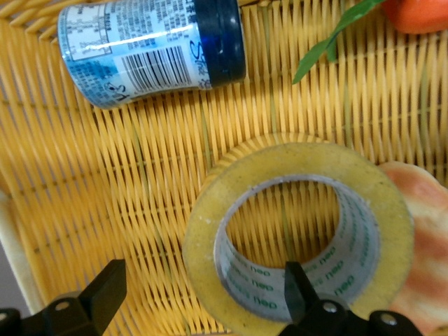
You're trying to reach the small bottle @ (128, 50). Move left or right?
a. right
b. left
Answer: b
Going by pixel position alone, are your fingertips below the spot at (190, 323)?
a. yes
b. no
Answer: b
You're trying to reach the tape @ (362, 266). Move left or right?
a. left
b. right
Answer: b
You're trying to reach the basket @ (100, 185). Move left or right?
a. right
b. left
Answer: b
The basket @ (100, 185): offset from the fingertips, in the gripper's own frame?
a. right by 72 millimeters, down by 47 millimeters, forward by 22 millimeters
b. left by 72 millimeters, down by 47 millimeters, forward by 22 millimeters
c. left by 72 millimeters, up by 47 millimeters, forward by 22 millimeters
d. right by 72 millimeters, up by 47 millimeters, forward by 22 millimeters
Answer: c
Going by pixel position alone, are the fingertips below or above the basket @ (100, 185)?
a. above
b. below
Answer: b
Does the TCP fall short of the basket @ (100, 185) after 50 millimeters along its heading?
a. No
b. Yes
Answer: a
